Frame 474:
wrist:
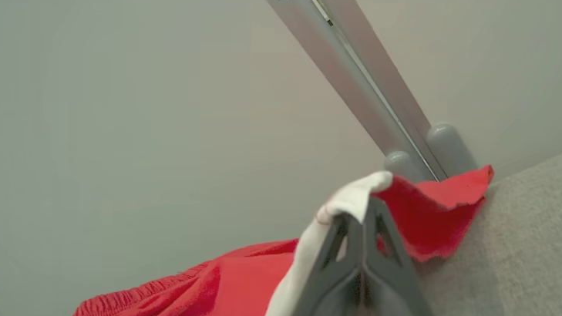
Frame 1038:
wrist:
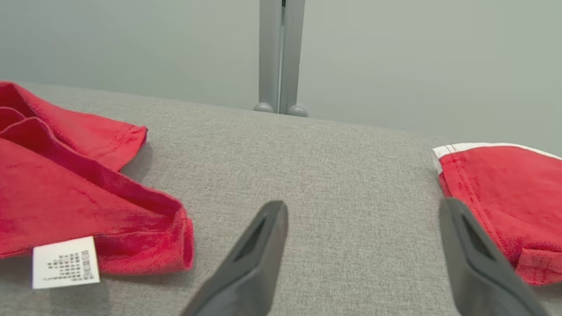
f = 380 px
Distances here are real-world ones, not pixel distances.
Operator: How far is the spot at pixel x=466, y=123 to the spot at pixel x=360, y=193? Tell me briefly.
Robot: Around 0.540 meters.
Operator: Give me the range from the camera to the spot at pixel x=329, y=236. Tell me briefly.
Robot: The camera is 0.256 meters from the spot at pixel x=329, y=236.
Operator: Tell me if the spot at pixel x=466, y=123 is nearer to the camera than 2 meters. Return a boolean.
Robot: true
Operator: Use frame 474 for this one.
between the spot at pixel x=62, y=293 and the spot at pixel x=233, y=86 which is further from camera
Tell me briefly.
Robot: The spot at pixel x=62, y=293.
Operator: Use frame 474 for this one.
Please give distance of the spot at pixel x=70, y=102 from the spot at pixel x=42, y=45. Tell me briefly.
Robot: Around 0.074 meters.
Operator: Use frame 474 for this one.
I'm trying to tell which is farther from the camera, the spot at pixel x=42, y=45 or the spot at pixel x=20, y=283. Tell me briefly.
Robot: The spot at pixel x=20, y=283, I'd say.
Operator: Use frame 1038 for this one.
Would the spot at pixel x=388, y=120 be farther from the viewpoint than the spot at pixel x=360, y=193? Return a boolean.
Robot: true
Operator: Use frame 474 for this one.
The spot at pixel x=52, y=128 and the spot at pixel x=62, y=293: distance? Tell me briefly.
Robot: Straight line: 0.423 meters.
